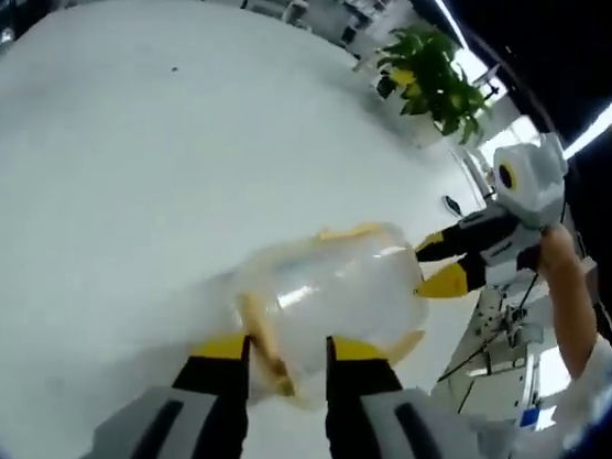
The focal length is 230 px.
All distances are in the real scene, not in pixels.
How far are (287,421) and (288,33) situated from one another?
95.5 centimetres

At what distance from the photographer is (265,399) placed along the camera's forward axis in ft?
0.504

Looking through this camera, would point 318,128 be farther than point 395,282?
Yes

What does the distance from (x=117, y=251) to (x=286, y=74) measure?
44.7cm

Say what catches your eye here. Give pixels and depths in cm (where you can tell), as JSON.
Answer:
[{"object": "green potted plant", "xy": [436, 77], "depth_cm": 41.6}, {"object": "clear plastic container", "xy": [342, 286]}, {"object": "white table", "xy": [105, 155], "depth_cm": 15.3}]

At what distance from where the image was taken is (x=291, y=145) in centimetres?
30.1

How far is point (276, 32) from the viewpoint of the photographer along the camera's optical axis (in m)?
0.536

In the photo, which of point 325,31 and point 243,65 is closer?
point 243,65

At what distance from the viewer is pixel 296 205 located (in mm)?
262

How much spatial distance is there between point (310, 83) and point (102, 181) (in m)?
0.454

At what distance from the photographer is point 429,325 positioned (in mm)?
318

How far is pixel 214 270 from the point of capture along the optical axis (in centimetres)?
18.1

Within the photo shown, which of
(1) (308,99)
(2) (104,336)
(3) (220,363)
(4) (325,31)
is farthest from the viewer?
(4) (325,31)

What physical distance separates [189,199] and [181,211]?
0.051 feet

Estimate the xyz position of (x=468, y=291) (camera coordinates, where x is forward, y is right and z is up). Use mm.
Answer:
(157, 139, -52)

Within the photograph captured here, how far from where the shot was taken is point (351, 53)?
95.6 cm

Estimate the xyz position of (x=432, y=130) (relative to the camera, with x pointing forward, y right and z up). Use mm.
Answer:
(519, 345, 264)

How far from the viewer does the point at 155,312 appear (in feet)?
0.457
